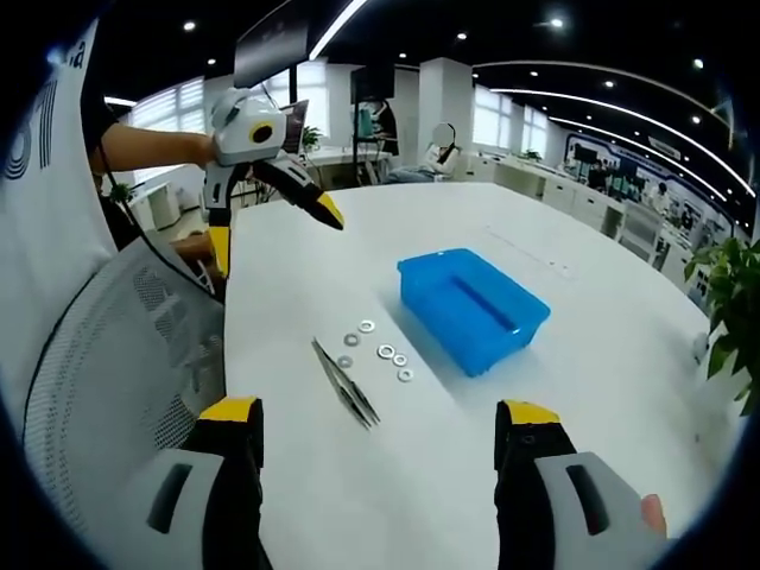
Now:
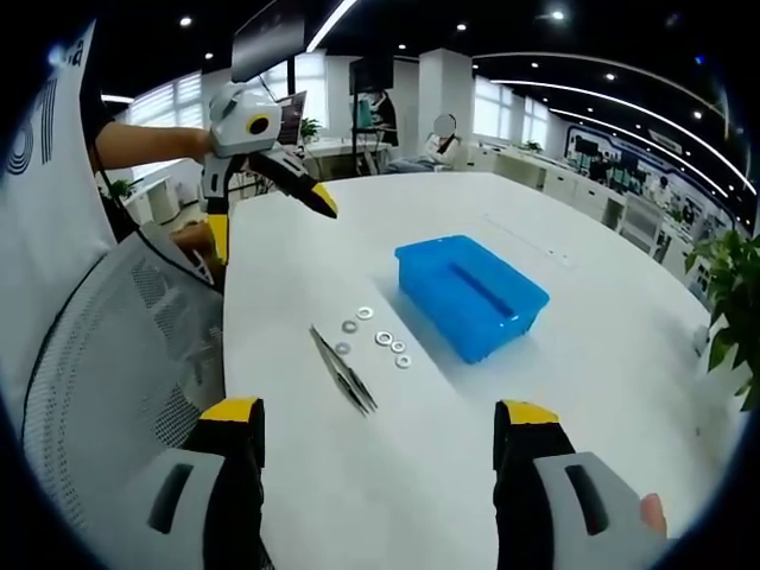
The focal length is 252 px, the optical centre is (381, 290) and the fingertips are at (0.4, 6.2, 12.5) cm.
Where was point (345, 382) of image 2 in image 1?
[348, 395]
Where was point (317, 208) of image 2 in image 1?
[323, 219]
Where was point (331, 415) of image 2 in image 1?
[333, 427]
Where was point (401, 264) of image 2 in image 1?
[404, 277]
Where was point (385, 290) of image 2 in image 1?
[387, 303]
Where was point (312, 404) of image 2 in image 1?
[315, 416]
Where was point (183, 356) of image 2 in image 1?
[182, 363]
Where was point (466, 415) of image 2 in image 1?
[466, 427]
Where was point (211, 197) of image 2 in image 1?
[213, 208]
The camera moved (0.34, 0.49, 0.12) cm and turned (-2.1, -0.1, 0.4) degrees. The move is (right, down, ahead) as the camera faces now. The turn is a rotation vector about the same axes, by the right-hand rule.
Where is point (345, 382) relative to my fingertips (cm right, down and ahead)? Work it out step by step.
Same point in image 1: (348, 395)
Lens distortion: small
Without the rotation = (348, 395) rotated by (2.1, 0.1, -0.4) degrees = (350, 385)
Parallax in x = 350 − 345 = 5 px, too small to triangulate
Estimated depth ≈ 22.3 cm
Right of the camera ≈ -3.4 cm
Down from the camera ≈ 8.6 cm
From the fingertips = (right, down, depth) − fingertips = (-3.4, 8.6, 22.3) − (0.4, 6.2, 12.5) = (-3.8, 2.4, 9.8) cm
Between the fingers? no
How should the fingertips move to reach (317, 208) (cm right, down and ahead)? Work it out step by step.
Same point in image 1: (323, 219)
Lens distortion: small
Without the rotation = (323, 219) rotated by (2.1, 0.1, -0.4) degrees = (322, 209)
Parallax in x = 322 − 317 = 5 px, too small to triangulate
Estimated depth ≈ 29.2 cm
Right of the camera ≈ -7.9 cm
Down from the camera ≈ -10.2 cm
From the fingertips = (right, down, depth) − fingertips = (-7.9, -10.2, 29.2) − (0.4, 6.2, 12.5) = (-8.3, -16.4, 16.7) cm
Between the fingers? no
